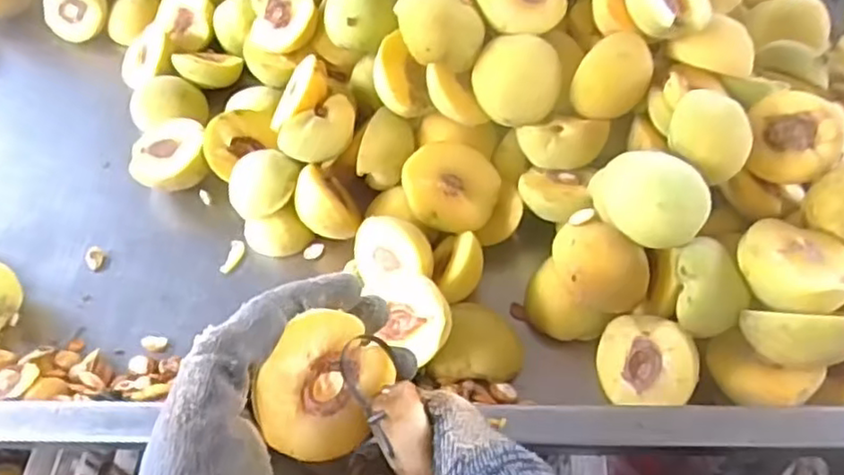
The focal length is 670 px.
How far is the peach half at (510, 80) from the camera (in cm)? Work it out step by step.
Opposite edges: (516, 34), (516, 127)
Real size ≈ 6.1 cm
Apparent size = 127 - 34 = 93 px
Distance = focal length × real size / apparent size = 670 × 6.1 / 93 = 43.9 cm
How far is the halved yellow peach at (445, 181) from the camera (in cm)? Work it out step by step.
Opposite edges: (401, 184), (501, 184)
Real size ≈ 7.0 cm
Apparent size = 501 - 401 = 100 px
Distance = focal length × real size / apparent size = 670 × 7.0 / 100 = 46.9 cm
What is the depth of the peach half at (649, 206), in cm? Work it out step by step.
Opposite edges: (589, 194), (711, 194)
Real size ≈ 7.1 cm
Apparent size = 711 - 589 = 122 px
Distance = focal length × real size / apparent size = 670 × 7.1 / 122 = 39.0 cm
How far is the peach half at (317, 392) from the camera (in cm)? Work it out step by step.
Opposite edges: (355, 316), (286, 455)
Real size ≈ 6.8 cm
Apparent size = √((355 - 286)² + (455 - 316)²) = 155 px
Distance = focal length × real size / apparent size = 670 × 6.8 / 155 = 29.4 cm
